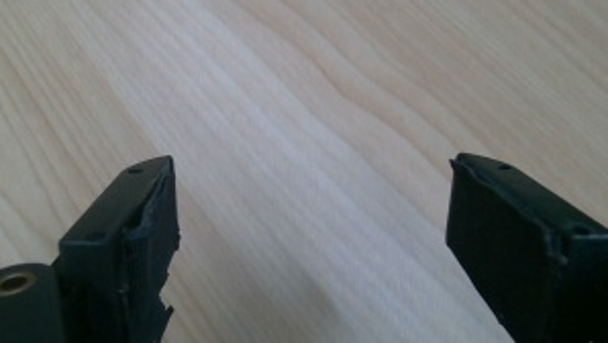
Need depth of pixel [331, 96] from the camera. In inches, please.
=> The depth is 6.6 in.
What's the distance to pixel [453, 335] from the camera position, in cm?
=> The camera is 14.3 cm from pixel [453, 335].
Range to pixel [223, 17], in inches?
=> 6.7 in from the camera.
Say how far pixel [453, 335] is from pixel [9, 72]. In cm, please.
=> Best guess: 16.6 cm.
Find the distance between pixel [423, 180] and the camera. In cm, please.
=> Looks like 16.3 cm.
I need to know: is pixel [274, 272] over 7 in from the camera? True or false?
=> False
